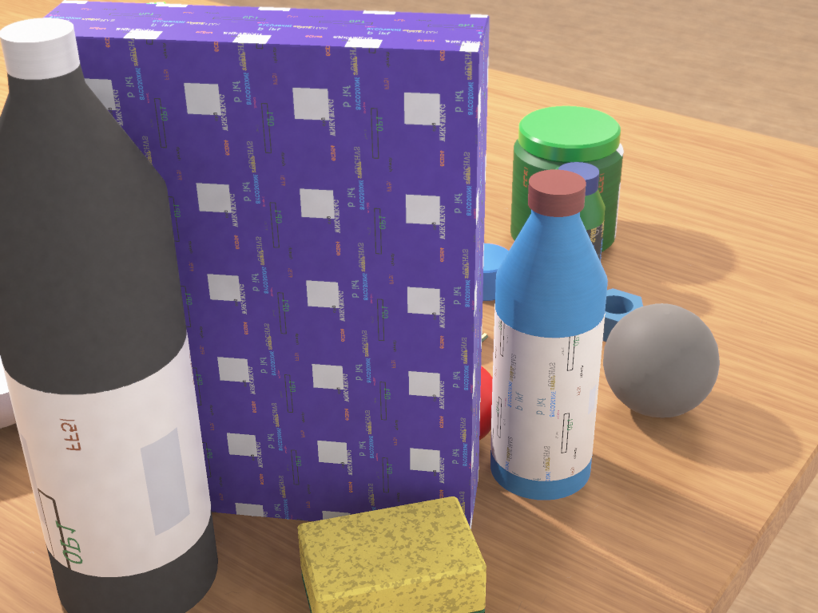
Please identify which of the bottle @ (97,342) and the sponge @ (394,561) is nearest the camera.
It's the bottle.

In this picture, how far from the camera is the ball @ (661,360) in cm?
It's roughly 72.3 cm from the lens.

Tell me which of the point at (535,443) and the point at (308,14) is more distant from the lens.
The point at (535,443) is deeper.

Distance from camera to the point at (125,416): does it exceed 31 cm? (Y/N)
Y.

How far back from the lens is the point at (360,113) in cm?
Around 54.6 cm.

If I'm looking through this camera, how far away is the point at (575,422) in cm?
About 67.6 cm.

